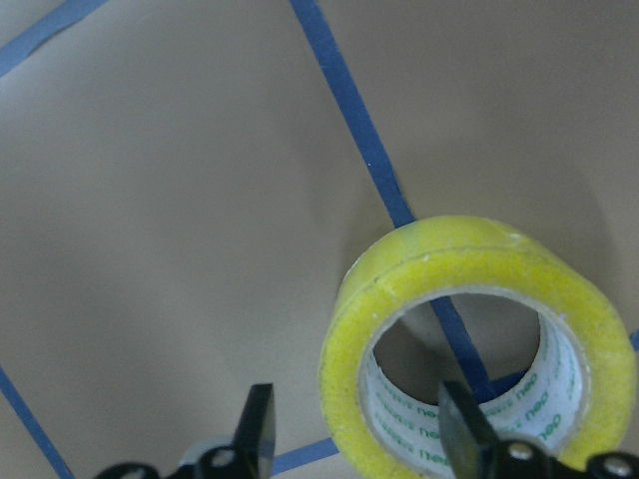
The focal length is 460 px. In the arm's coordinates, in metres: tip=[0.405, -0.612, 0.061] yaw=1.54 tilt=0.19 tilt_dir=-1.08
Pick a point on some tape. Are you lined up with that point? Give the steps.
Tape: pixel (573, 399)
Where the gripper would land: (358, 401)
Offset right in the image ≈ 0.078 m
Offset up in the image ≈ -0.002 m
Image right, in the arm's axes = (cos(yaw), sin(yaw)) = (cos(1.54), sin(1.54)) = (0.031, 1.000)
Image up, in the arm's axes = (-sin(yaw), cos(yaw)) = (-1.000, 0.031)
Move = offset right × image right + offset up × image up = 0.078 × (0.031, 1.000) + (-0.002) × (-1.000, 0.031) = (0.004, 0.078) m
Target = tip + move = (0.405, -0.612) + (0.004, 0.078) = (0.409, -0.534) m
Distance to move = √(0.004² + 0.078²) = 0.078 m
Lined up (within 0.02 m)? 0.078 ≥ 0.02, so no
